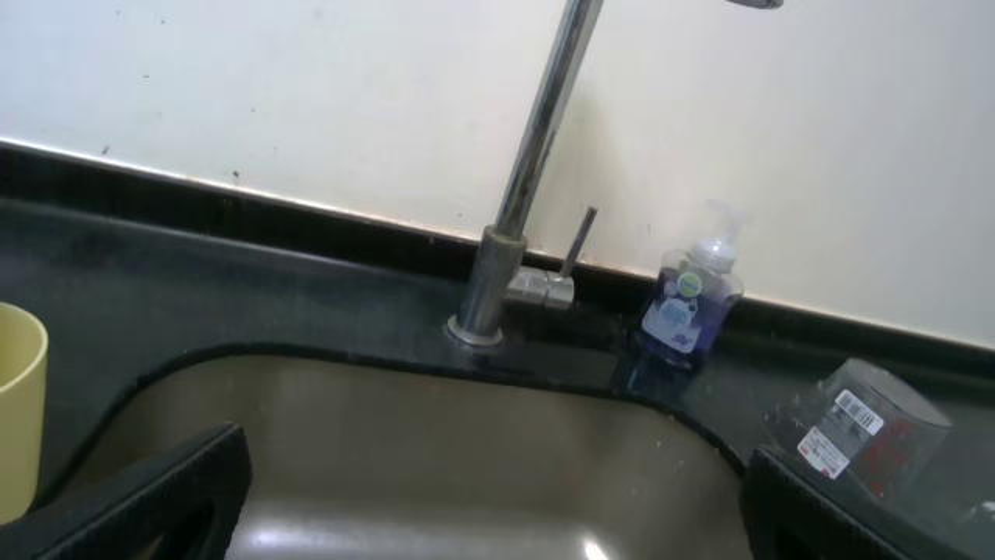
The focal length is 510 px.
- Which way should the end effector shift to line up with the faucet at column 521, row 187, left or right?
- right
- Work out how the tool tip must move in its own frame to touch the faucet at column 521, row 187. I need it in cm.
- 1.3 centimeters right, 4.2 centimeters down, 29.5 centimeters forward
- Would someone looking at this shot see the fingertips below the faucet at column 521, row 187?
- yes
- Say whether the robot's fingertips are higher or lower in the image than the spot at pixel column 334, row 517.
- higher
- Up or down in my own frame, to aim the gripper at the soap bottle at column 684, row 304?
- down
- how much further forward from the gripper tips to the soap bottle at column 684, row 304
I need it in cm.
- 34.1 centimeters
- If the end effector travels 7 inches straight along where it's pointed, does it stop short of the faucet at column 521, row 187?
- yes
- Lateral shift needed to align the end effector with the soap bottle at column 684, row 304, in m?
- 0.170 meters right
